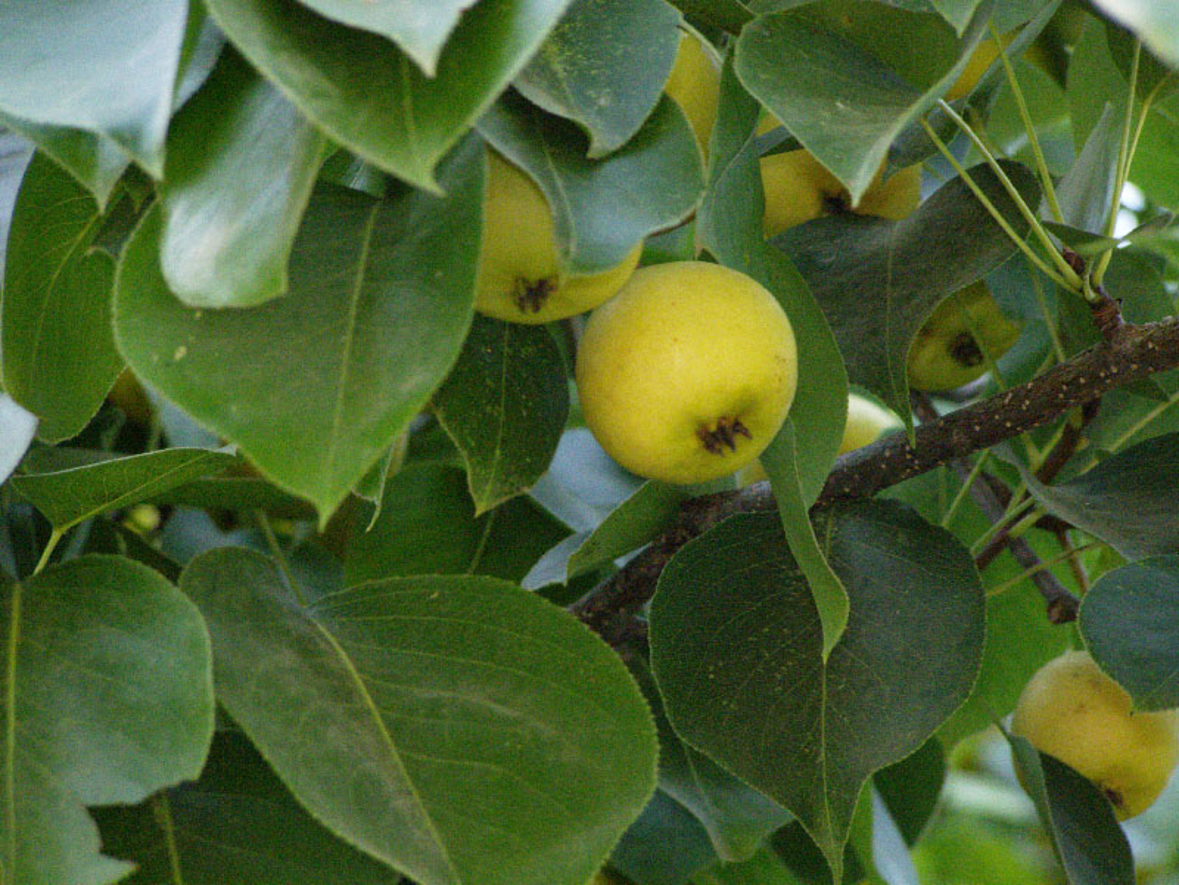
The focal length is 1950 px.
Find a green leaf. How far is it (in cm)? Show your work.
Position in the image: (777, 276)
Opposite edges: (724, 64), (826, 480)
Size in the image = √((826 - 724)² + (480 - 64)²) = 428 px
Actual size ≈ 8.5 cm
Distance = focal length · actual size / size in the image = 1950 · 8.5 / 428 = 38.7 cm
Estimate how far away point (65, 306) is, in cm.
39.6
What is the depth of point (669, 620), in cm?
42.5
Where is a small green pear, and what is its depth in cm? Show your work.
Position in the image: (960, 339)
Opposite edges: (911, 387), (996, 304)
Size in the image = √((996 - 911)² + (387 - 304)²) = 119 px
Actual size ≈ 3.1 cm
Distance = focal length · actual size / size in the image = 1950 · 3.1 / 119 = 50.8 cm
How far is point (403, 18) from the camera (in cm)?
30.0
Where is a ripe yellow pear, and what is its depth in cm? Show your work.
Position in the image: (686, 370)
Opposite edges: (615, 459), (756, 282)
Size in the image = √((756 - 615)² + (459 - 282)²) = 226 px
Actual size ≈ 4.5 cm
Distance = focal length · actual size / size in the image = 1950 · 4.5 / 226 = 38.8 cm
